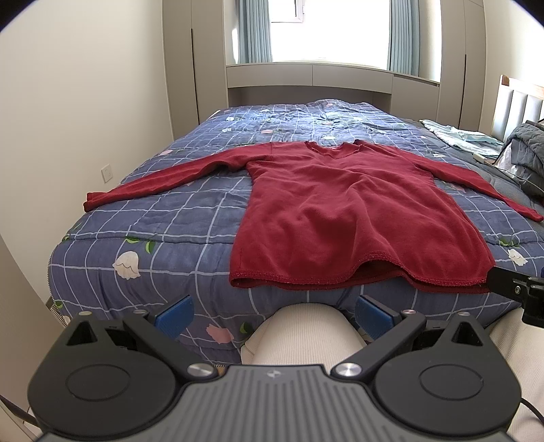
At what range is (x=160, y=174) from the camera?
1.765ft

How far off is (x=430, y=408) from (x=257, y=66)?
2207 mm

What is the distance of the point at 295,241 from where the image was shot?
310mm

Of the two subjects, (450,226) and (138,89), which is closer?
(450,226)

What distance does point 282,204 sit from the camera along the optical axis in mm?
388

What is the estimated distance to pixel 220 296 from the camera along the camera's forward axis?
29.1 cm

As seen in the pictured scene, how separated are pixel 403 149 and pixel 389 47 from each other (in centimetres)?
207.9

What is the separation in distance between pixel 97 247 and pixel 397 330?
0.409 metres

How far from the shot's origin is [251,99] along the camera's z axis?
6.795 ft

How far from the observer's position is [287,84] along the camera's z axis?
1.798 meters

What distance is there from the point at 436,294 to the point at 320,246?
16.3cm

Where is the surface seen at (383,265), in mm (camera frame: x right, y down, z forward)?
(119, 32, 259)

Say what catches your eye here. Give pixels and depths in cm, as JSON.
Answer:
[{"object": "blue checked floral quilt", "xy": [176, 217], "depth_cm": 38.0}]

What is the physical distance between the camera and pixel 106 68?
3.435ft

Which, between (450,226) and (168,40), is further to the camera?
(168,40)

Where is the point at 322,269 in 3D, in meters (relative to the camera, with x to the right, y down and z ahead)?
(0.053, 0.038, 0.280)

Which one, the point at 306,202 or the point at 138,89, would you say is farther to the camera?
the point at 138,89

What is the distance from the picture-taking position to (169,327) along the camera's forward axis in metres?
0.106
